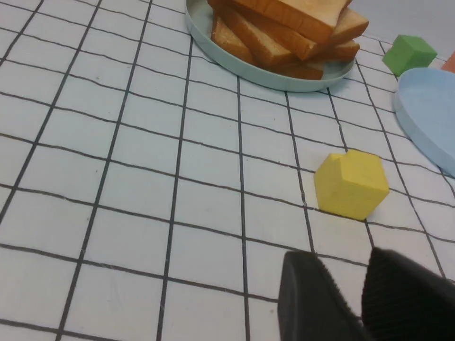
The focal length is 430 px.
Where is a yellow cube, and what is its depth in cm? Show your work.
Position in the image: (351, 185)
Edge pixels: (314, 174), (388, 193)
Size in the image = √((388 − 314)² + (193 − 174)²) = 76 px
Real size ≈ 5.8 cm
Distance from the camera = focal length × real size ÷ size in the image = 430 × 5.8 ÷ 76 = 32.8 cm
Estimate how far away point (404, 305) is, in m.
0.098
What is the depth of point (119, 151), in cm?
31.2
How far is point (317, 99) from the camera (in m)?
0.453
